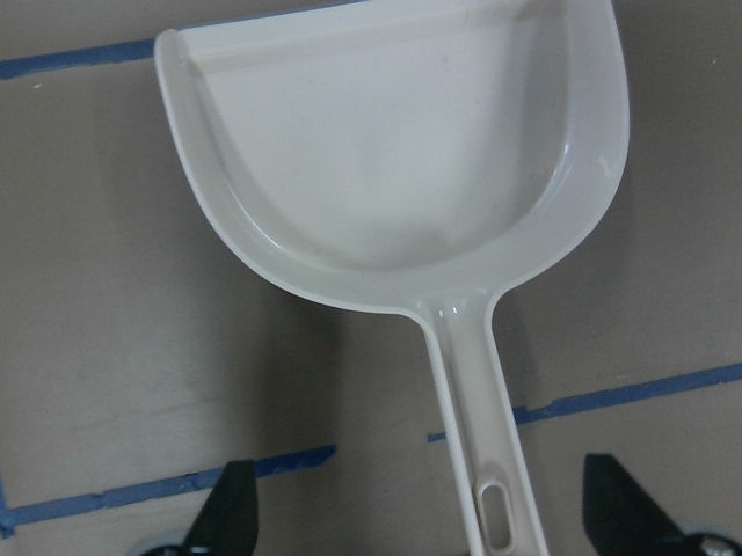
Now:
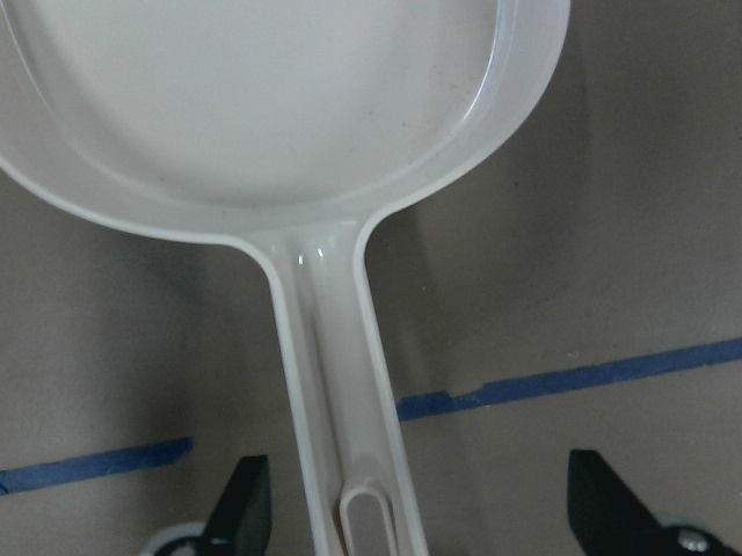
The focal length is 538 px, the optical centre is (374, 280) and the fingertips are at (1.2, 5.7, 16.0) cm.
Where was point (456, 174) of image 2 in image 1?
[554, 260]
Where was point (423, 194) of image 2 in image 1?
[533, 274]
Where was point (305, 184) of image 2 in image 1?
[423, 252]
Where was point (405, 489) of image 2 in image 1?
[526, 483]
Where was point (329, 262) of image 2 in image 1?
[463, 317]
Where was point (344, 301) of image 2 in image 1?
[476, 348]
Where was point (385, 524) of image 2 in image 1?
[507, 508]
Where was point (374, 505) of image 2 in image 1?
[499, 494]
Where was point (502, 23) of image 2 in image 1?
[569, 129]
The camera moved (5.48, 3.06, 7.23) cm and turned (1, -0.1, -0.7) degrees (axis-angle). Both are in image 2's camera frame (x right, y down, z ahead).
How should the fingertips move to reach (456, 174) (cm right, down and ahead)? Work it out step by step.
Same point in image 1: (554, 260)
Lens distortion: small
Without the rotation = (554, 260) rotated by (-1, 0.1, 0.7) degrees = (555, 272)
Parallax in x = 555 - 456 = 99 px
Pixels from centre = 555 - 374 = 181 px
Depth = (focal length * move right - pixels from centre * move ahead) / parallax = (538 * 5.48 - 181 * 7.23) / 99 = (2948.24 - 1308.63) / 99 = 1639.61 / 99 = 16.6 cm
Right of the camera = (x - centre x) * depth / focal length = (456 - 374) * 16.6 / 538 = 2.5 cm
Down from the camera = (y - centre y) * depth / focal length = (174 - 280) * 16.6 / 538 = -3.3 cm
From the fingertips = (right, down, depth) - fingertips = (2.5, -3.3, 16.6) - (1.2, 5.7, 16.0) = (1.3, -9.0, 0.6) cm
Would the fingertips close on that exact spot? no
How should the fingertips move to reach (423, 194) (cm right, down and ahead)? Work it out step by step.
Same point in image 1: (533, 274)
Lens distortion: small
Without the rotation = (533, 274) rotated by (-1, 0.1, 0.7) degrees = (534, 285)
Parallax in x = 534 - 423 = 111 px
Pixels from centre = 534 - 374 = 160 px
Depth = (focal length * move right - pixels from centre * move ahead) / parallax = (538 * 5.48 - 160 * 7.23) / 111 = (2948.24 - 1156.8) / 111 = 1791.44 / 111 = 16.1 cm
Right of the camera = (x - centre x) * depth / focal length = (423 - 374) * 16.1 / 538 = 1.5 cm
Down from the camera = (y - centre y) * depth / focal length = (194 - 280) * 16.1 / 538 = -2.6 cm
From the fingertips = (right, down, depth) - fingertips = (1.5, -2.6, 16.1) - (1.2, 5.7, 16.0) = (0.3, -8.3, 0.1) cm
Would the fingertips close on that exact spot? no
